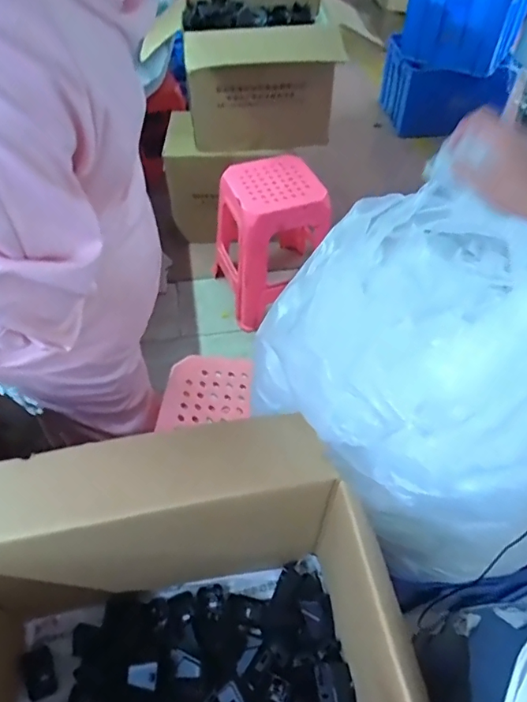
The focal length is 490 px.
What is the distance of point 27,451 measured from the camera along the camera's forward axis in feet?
5.075

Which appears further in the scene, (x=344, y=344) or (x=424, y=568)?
(x=424, y=568)

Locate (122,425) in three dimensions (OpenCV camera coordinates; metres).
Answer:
(-0.301, 0.159, 1.053)

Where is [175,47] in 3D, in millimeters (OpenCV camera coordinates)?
(-381, -1313, 2132)

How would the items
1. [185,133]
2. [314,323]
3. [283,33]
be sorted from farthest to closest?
1. [185,133]
2. [283,33]
3. [314,323]

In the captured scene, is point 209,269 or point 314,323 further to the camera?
point 209,269

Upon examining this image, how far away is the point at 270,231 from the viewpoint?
162.7 cm

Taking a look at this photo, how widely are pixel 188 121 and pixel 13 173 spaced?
1661mm

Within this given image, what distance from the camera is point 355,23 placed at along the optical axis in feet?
6.454

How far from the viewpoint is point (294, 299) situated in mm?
778

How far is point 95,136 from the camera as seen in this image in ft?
1.585

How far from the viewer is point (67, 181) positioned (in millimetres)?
468

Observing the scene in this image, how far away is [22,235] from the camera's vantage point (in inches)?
17.80

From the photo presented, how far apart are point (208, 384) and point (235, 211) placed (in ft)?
2.469

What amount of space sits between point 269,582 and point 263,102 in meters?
1.675

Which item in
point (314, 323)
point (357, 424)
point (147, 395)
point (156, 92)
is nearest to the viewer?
point (357, 424)

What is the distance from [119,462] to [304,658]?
41.6 centimetres

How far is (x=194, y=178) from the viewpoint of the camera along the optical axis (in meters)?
2.026

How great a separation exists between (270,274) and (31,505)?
157.9 centimetres

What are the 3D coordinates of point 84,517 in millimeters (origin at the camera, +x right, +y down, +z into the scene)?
(-213, 199, 588)

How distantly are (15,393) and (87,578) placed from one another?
31.2cm

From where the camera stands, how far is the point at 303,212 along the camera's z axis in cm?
165.9

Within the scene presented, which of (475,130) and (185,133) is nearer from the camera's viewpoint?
(475,130)
